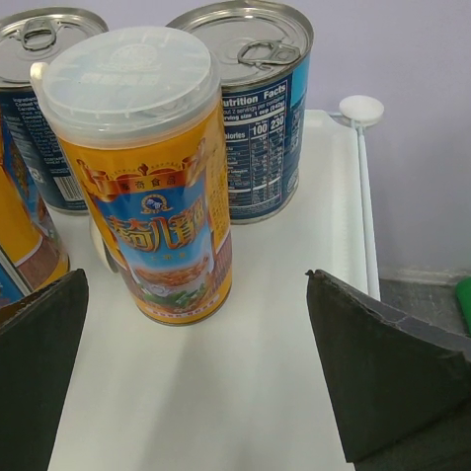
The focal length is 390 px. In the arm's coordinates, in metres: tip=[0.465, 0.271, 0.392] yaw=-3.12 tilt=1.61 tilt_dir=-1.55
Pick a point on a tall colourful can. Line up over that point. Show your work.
Tall colourful can: pixel (128, 99)
Where the gripper would land: (208, 363)
Offset right in the picture ≈ -0.016 m
Offset up in the picture ≈ 0.030 m
Picture right, in the arm's axes = (cos(yaw), sin(yaw)) = (cos(-3.12), sin(-3.12)) = (-1.000, -0.022)
Picture up, in the arm's axes = (-sin(yaw), cos(yaw)) = (0.022, -1.000)
Move = offset right × picture right + offset up × picture up = -0.016 × (-1.000, -0.022) + 0.030 × (0.022, -1.000) = (0.017, -0.030) m
Goal = tip + move = (0.465, 0.271) + (0.017, -0.030) = (0.482, 0.241) m
Length of the move = √(0.017² + (-0.030)²) = 0.034 m
Already lined up (within 0.02 m)? 0.034 ≥ 0.02, so no
